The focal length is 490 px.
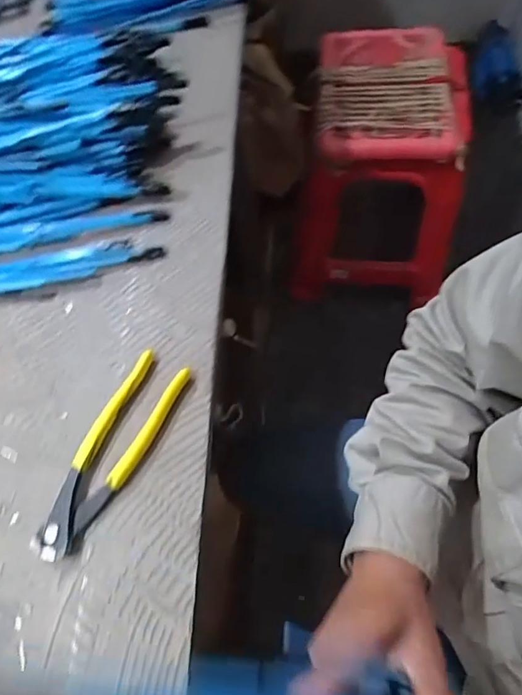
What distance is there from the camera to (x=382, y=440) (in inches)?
13.90

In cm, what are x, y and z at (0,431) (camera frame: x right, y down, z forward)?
(-21.3, 7.0, 40.2)

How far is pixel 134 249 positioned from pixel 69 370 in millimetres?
128

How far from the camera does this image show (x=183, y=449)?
38.4 centimetres

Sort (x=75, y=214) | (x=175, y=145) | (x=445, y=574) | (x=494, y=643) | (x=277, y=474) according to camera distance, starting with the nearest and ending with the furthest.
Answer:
(x=494, y=643) < (x=445, y=574) < (x=75, y=214) < (x=175, y=145) < (x=277, y=474)

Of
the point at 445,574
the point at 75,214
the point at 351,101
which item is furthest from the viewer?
the point at 351,101

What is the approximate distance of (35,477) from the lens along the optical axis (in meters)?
0.383

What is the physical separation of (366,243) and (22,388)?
0.922 meters

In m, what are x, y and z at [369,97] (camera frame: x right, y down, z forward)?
(0.196, -0.452, 0.902)

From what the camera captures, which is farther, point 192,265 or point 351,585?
point 192,265

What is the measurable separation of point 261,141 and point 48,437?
936 millimetres

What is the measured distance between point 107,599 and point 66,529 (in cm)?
5.7

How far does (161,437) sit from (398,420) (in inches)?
7.31

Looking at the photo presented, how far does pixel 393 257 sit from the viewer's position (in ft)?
3.835

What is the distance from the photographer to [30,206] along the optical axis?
18.41 inches

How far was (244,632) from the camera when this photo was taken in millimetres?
582

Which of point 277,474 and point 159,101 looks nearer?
point 159,101

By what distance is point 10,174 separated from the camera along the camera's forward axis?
1.520 ft

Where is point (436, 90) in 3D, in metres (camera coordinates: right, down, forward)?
(0.317, -0.464, 0.898)

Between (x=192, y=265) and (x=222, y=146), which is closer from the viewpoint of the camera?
(x=192, y=265)

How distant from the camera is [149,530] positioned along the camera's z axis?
1.182 ft

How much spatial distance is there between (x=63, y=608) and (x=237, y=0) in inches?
26.53

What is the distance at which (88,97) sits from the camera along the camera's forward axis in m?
0.473
